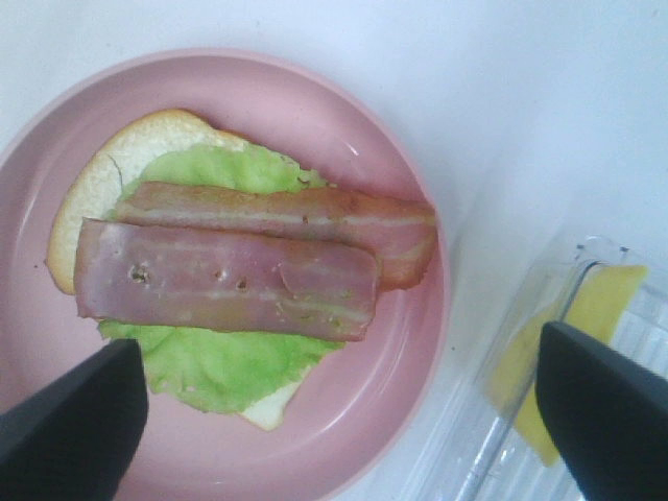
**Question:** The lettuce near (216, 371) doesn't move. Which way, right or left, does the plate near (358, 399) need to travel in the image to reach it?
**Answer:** Left

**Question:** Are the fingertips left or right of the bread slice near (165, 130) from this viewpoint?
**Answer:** Right

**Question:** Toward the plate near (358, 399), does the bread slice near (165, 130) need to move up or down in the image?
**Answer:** Down

